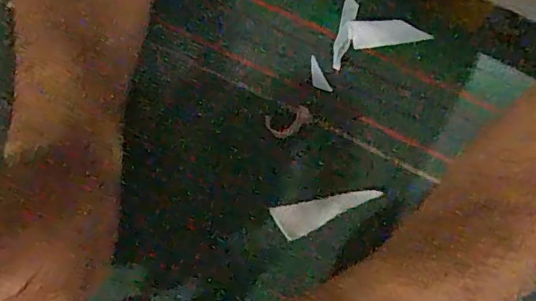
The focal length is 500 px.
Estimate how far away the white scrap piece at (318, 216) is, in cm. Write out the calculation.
Edge pixels: (271, 217), (383, 194)
True size: about 6.7 cm
Size in pixels = sqrt((383 - 271)^2 + (217 - 194)^2) = 114 px
Distance from the camera = focal length * true size / size in pixels = 500 * 6.7 / 114 = 29.4 cm
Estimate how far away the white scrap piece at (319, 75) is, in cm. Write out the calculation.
Edge pixels: (311, 55), (331, 92)
True size: about 2.7 cm
Size in pixels = sqrt((331 - 311)^2 + (92 - 55)^2) = 42 px
Distance from the camera = focal length * true size / size in pixels = 500 * 2.7 / 42 = 32.1 cm
